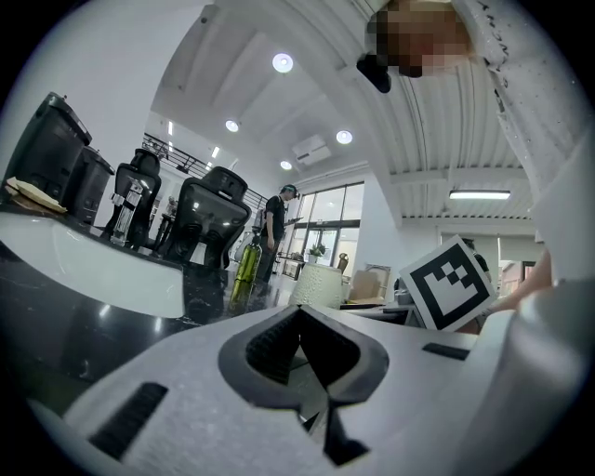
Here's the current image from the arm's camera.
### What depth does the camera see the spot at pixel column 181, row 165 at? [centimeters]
406.7

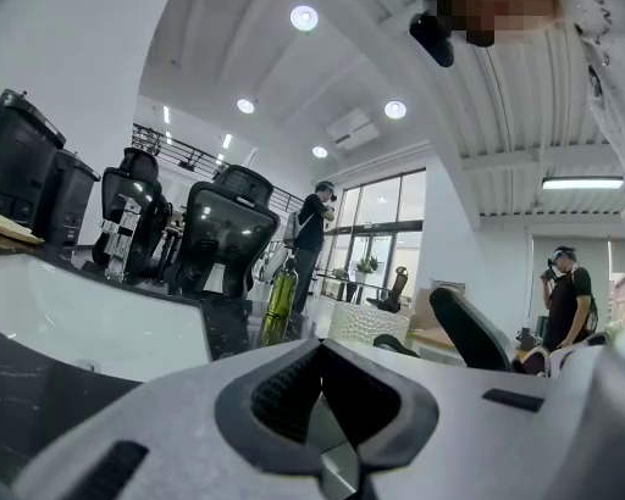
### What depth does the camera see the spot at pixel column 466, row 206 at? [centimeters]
245.9

